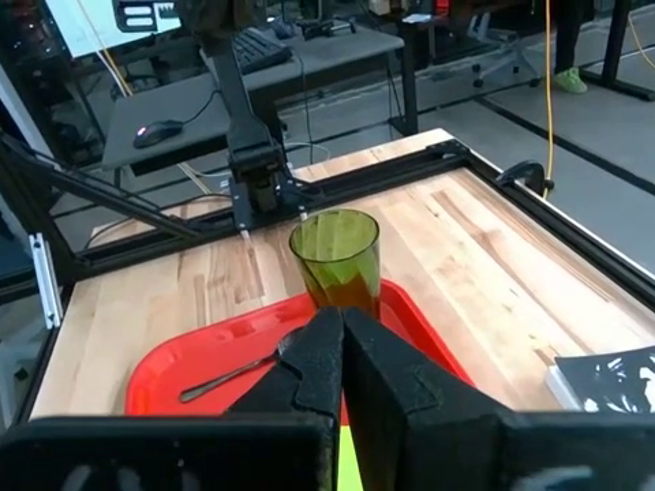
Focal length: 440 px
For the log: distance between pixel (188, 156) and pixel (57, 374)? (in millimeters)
~666 mm
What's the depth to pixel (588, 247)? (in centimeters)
~59.2 cm
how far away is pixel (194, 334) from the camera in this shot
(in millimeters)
~571 mm
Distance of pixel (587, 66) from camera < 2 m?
no
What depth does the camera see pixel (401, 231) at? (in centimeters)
~72.2 cm
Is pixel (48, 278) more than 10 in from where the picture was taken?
yes
